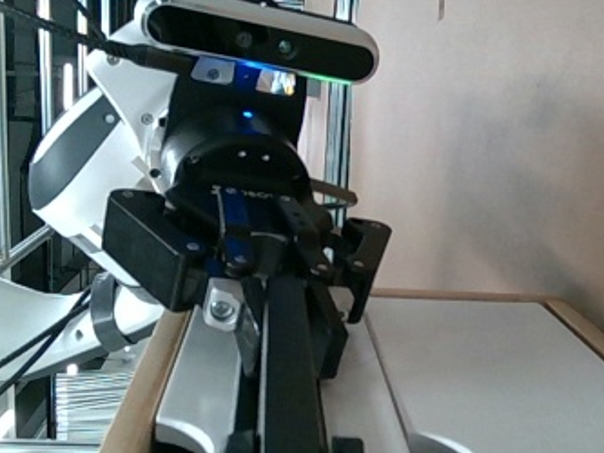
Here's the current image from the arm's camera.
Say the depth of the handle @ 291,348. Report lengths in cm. 18.5 cm
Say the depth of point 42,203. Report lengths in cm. 39.3 cm
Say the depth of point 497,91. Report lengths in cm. 49.8 cm
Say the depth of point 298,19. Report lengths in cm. 29.0 cm
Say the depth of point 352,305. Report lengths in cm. 27.9 cm
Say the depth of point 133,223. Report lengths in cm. 25.4 cm
